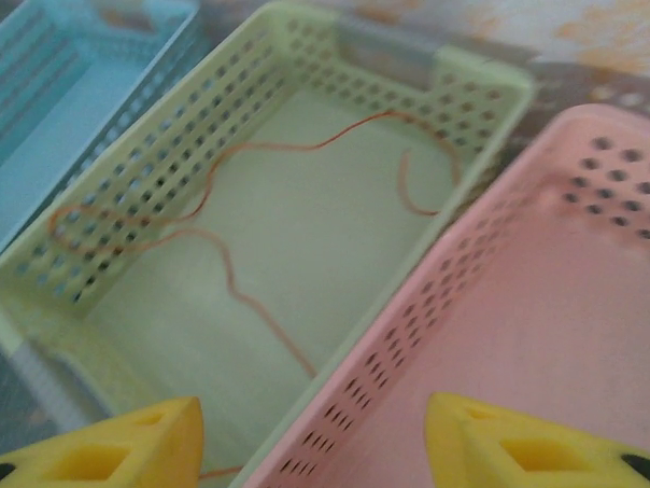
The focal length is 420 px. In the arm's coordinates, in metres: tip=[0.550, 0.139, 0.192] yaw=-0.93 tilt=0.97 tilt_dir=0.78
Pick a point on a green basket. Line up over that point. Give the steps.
Green basket: pixel (467, 74)
Going straight down, the gripper lands at: (369, 455)
Error right in the image ≈ 0.077 m
Error up in the image ≈ 0.197 m
Image right, in the arm's axes = (cos(yaw), sin(yaw)) = (cos(-0.93), sin(-0.93)) = (0.598, -0.802)
Image up, in the arm's axes = (-sin(yaw), cos(yaw)) = (0.802, 0.598)
Move = error right × image right + error up × image up = 0.077 × (0.598, -0.802) + 0.197 × (0.802, 0.598) = (0.204, 0.056) m
Target = tip + move = (0.550, 0.139) + (0.204, 0.056) = (0.754, 0.195) m
Length of the move = √(0.204² + 0.056²) = 0.212 m
Lined up to begin with (within 0.02 m)? 0.212 ≥ 0.02, so no
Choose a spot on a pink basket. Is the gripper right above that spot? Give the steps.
Pink basket: pixel (564, 140)
Going straight down, the gripper lands at: (369, 455)
Error right in the image ≈ 0.120 m
Error up in the image ≈ 0.150 m
Image right, in the arm's axes = (cos(yaw), sin(yaw)) = (cos(-0.93), sin(-0.93)) = (0.598, -0.802)
Image up, in the arm's axes = (-sin(yaw), cos(yaw)) = (0.802, 0.598)
Move = error right × image right + error up × image up = 0.120 × (0.598, -0.802) + 0.150 × (0.802, 0.598) = (0.192, -0.007) m
Target = tip + move = (0.550, 0.139) + (0.192, -0.007) = (0.742, 0.132) m
Length of the move = √(0.192² + (-0.007)²) = 0.192 m
Lined up (within 0.02 m)? 0.192 ≥ 0.02, so no
